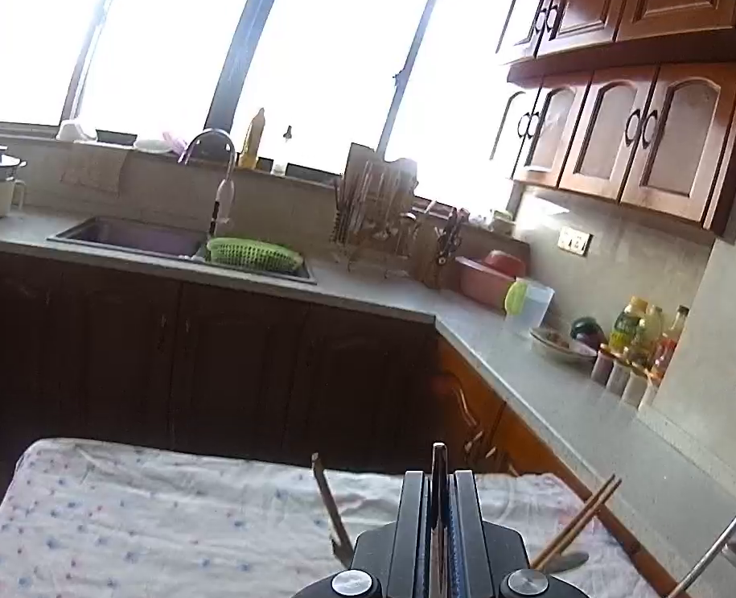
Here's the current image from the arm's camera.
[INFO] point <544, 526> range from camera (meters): 0.6
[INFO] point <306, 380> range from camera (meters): 1.5
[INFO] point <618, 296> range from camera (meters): 1.6
